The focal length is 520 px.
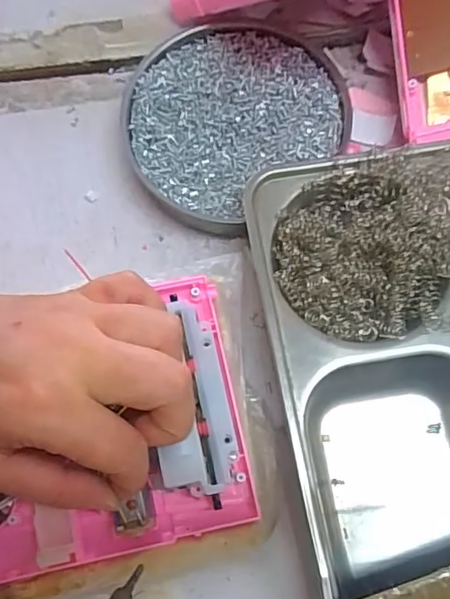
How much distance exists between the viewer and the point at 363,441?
0.28 metres

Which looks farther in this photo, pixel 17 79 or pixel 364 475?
pixel 17 79

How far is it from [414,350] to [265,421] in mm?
86

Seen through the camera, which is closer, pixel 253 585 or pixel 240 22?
pixel 253 585

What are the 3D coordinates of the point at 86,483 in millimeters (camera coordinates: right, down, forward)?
(-61, 83, 214)

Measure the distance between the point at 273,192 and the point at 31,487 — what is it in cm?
19.6

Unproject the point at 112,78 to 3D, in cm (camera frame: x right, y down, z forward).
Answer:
(-7.5, -13.9, 38.8)

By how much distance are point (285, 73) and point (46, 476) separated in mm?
279

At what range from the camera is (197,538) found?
0.761ft

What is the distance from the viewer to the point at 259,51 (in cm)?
36.5

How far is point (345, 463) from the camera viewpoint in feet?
0.90

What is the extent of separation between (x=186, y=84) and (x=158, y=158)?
0.05 meters

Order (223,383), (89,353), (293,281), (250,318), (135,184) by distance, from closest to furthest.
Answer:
(89,353) < (223,383) < (293,281) < (250,318) < (135,184)

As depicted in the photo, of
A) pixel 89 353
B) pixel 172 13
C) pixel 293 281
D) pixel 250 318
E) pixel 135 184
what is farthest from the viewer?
pixel 172 13

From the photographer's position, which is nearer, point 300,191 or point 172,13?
point 300,191

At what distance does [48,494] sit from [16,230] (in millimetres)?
195

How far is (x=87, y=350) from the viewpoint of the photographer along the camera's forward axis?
19.6 centimetres

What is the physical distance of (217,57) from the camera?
0.37 metres

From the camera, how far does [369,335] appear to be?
280mm

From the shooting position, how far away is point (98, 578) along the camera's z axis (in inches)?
8.87

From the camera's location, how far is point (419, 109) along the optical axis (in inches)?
13.86

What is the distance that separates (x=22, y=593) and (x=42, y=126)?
0.29 metres

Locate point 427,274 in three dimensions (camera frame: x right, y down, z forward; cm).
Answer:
(10.8, -0.9, 28.1)
